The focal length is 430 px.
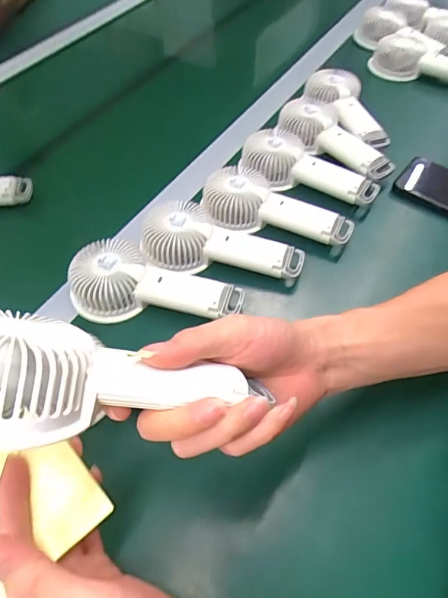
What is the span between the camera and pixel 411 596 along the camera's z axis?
30.9 cm

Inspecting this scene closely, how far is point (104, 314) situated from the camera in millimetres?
432

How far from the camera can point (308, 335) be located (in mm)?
287

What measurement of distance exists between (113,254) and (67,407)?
0.858 ft

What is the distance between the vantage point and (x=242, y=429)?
0.22m

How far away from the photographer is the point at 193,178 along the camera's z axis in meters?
0.74

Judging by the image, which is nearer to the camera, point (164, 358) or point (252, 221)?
point (164, 358)

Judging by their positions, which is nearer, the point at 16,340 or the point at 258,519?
the point at 16,340

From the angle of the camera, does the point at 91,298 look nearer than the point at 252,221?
Yes

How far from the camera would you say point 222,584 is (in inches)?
12.68

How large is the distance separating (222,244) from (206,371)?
245mm

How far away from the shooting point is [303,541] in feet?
1.11

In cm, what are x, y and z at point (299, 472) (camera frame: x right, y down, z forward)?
(6.4, 14.7, 36.2)

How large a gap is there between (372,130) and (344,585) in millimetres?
529

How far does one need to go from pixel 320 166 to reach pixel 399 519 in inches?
15.29

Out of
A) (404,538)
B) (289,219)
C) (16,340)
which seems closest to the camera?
(16,340)

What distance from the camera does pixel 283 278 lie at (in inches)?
18.21

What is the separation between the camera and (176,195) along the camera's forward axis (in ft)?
2.56

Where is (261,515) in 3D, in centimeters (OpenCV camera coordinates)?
(3.1, 17.7, 34.9)

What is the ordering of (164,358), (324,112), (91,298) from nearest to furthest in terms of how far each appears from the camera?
(164,358) → (91,298) → (324,112)

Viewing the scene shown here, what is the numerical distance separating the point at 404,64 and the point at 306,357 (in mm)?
671

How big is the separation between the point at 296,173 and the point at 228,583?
43.5 centimetres

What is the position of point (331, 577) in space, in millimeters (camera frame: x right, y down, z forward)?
(82, 211, 324)
